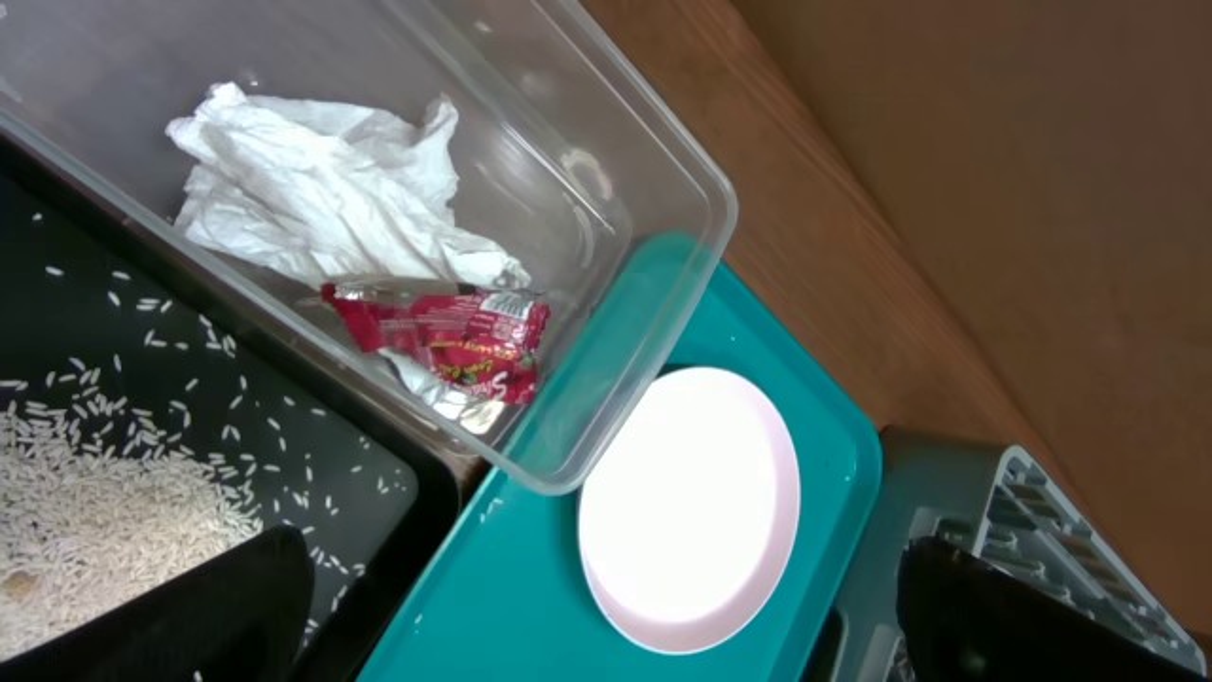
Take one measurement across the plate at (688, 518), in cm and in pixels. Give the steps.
True span ≈ 18.7 cm
Edge pixels: (617, 629), (769, 400)
Span in pixels = √((769 − 617)² + (629 − 400)²) = 275 px
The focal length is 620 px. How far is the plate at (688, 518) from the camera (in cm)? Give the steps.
Depth = focal length × true span / span in pixels = 620 × 18.7 / 275 = 42.2 cm
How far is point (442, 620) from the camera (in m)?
0.335
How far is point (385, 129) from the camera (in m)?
0.307
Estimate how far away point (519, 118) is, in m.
0.362
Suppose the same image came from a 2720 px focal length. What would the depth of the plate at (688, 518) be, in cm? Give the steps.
Depth = focal length × true span / span in pixels = 2720 × 18.7 / 275 = 185.0 cm
